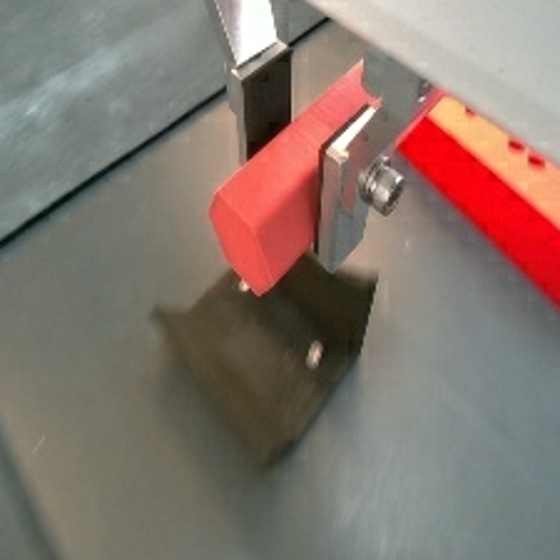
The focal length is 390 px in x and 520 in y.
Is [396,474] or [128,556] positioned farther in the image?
[396,474]

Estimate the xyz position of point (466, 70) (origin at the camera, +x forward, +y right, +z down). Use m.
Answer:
(0.067, 0.033, -0.027)

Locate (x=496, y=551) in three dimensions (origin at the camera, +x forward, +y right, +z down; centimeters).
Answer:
(24.1, 13.6, 12.8)

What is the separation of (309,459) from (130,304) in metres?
0.178

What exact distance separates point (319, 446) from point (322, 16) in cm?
46.0

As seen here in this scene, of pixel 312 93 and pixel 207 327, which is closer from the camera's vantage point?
pixel 207 327

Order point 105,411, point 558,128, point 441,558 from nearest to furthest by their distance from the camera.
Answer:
point 558,128, point 441,558, point 105,411

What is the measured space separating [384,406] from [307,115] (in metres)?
0.199

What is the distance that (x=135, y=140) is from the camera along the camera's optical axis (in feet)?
1.366

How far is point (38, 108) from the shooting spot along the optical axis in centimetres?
37.5

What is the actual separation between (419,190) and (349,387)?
0.608 ft

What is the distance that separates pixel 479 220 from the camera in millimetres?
363

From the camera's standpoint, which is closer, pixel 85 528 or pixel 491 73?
pixel 491 73

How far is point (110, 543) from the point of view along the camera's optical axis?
24.5 centimetres

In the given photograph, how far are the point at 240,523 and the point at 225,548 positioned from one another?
0.56 inches

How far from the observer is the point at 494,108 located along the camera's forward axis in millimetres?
67

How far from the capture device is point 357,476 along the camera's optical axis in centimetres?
26.4

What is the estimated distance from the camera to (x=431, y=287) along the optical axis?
336mm

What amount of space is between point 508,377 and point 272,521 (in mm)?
197

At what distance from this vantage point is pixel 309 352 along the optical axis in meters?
0.295

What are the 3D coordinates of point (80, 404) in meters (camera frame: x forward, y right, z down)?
(0.290, -0.149, 0.070)

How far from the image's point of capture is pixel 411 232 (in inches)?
14.44

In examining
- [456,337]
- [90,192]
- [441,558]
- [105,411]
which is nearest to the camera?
[441,558]
